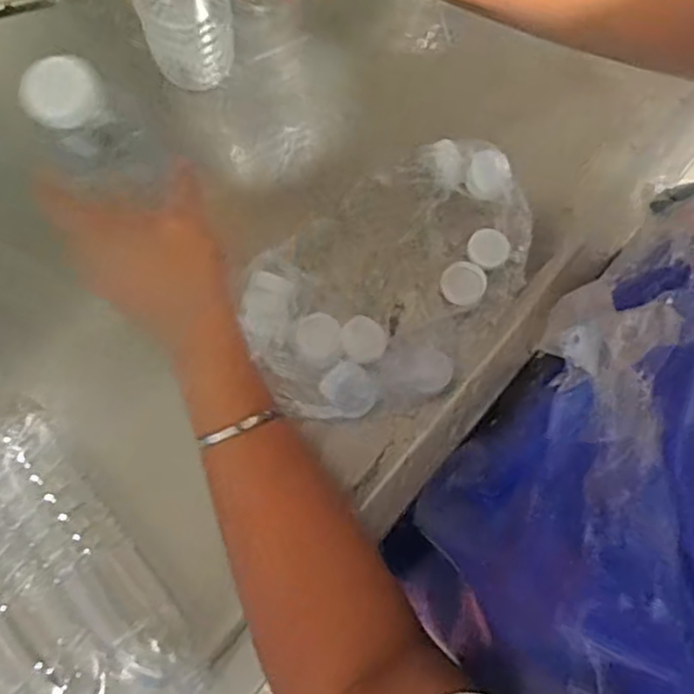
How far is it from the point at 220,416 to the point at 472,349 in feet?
0.67

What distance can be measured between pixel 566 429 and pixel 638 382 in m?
0.04

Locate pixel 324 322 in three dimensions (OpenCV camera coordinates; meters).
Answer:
(-0.016, -0.019, 0.479)

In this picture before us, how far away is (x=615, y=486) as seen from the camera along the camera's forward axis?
22.1 centimetres

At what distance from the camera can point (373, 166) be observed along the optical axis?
54.6 cm

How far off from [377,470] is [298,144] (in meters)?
0.26

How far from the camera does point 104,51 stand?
2.060 feet

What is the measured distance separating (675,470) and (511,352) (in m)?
0.30

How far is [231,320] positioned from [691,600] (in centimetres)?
26.1

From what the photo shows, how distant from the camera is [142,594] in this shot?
44.6cm

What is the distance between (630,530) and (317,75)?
44.0 centimetres

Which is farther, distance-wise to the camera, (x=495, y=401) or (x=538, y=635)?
(x=495, y=401)

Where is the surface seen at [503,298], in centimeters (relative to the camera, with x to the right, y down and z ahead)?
(11.6, -3.7, 49.8)

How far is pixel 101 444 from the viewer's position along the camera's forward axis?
513 millimetres

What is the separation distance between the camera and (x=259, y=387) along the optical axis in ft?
1.23

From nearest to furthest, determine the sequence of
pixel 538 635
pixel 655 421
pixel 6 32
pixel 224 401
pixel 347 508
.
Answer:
pixel 655 421, pixel 538 635, pixel 224 401, pixel 347 508, pixel 6 32

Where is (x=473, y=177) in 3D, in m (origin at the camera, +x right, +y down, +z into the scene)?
(0.097, -0.130, 0.509)

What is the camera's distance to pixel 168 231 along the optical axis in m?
0.38

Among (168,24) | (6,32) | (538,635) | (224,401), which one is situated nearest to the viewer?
(538,635)

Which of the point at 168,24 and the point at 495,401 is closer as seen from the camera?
the point at 168,24

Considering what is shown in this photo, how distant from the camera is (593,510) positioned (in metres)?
0.23

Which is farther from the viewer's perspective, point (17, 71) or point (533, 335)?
point (17, 71)

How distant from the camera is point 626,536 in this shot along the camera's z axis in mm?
209
